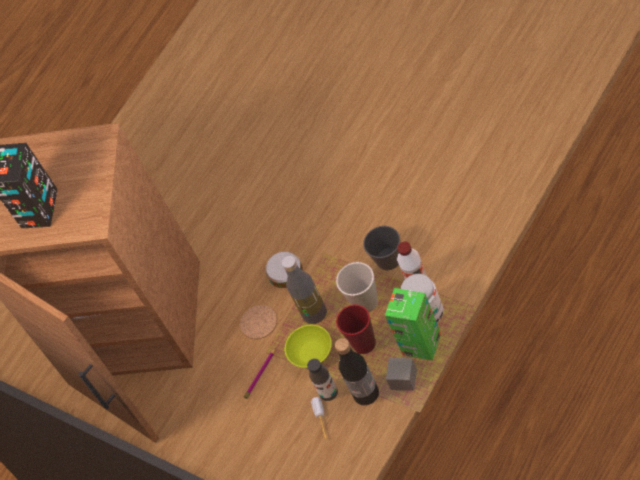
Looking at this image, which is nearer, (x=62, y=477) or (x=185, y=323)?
(x=185, y=323)

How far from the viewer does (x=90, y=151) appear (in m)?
3.67

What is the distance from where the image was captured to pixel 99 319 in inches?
155.59

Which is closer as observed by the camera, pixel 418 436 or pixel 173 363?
pixel 173 363

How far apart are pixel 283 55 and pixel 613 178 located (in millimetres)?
1164

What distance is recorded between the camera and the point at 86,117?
566.7cm

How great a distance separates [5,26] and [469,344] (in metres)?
2.12

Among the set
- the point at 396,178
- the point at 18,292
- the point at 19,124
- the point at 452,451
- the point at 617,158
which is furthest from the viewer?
the point at 19,124

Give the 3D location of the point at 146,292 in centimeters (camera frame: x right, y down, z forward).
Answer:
(-37.4, 11.3, 374.3)

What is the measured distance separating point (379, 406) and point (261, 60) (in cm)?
106.4

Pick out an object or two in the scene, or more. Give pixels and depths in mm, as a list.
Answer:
- bottle (304, 292): 3873 mm
- box (413, 324): 3729 mm

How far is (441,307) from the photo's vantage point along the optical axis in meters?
3.89

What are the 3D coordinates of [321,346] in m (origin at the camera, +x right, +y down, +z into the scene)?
(0.003, 0.242, 3.947)

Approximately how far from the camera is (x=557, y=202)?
5.05 metres

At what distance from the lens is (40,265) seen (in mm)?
3721

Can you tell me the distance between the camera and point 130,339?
3.90 m

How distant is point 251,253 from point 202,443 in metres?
0.50

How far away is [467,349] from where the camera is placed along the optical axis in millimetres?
4869
